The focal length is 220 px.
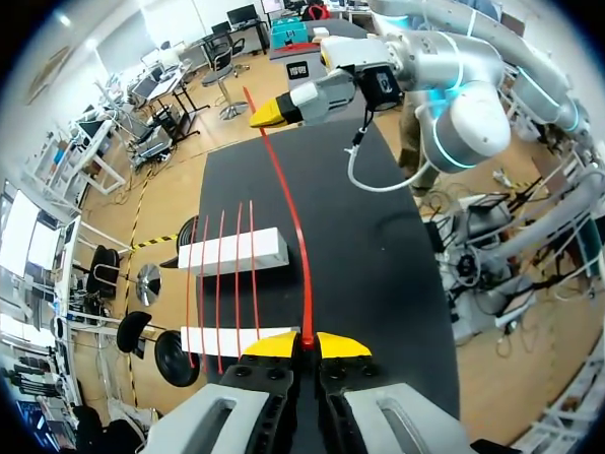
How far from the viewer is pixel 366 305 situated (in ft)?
1.60

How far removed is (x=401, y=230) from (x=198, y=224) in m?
0.64

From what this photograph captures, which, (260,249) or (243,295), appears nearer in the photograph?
(260,249)

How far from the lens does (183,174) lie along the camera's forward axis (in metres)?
1.94

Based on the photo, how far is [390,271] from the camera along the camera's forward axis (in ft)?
1.68

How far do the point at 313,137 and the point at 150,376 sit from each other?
2088mm

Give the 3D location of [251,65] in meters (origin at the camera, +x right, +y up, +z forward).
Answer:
(-0.918, 2.850, 2.912)

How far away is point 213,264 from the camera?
19.19 inches

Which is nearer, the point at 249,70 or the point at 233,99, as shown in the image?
the point at 233,99

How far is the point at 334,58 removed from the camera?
18.4 centimetres

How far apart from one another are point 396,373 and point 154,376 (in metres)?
1.85

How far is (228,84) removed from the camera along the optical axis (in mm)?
2668

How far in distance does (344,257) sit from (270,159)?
428 millimetres

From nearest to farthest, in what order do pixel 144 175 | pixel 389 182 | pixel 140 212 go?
1. pixel 389 182
2. pixel 140 212
3. pixel 144 175

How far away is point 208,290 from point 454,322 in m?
1.30

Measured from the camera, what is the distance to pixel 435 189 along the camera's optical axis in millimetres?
1413

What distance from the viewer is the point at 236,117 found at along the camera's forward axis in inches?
86.06

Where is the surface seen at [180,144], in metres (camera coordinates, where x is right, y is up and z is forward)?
(-1.501, 1.030, 2.198)

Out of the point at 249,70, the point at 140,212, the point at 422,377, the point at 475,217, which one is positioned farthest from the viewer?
the point at 249,70

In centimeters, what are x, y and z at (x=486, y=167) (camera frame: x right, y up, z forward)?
(174.9, 61.9, 143.6)

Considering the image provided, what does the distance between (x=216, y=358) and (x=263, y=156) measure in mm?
672

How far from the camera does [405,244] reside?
1.758 feet

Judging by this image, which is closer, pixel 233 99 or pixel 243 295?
pixel 243 295
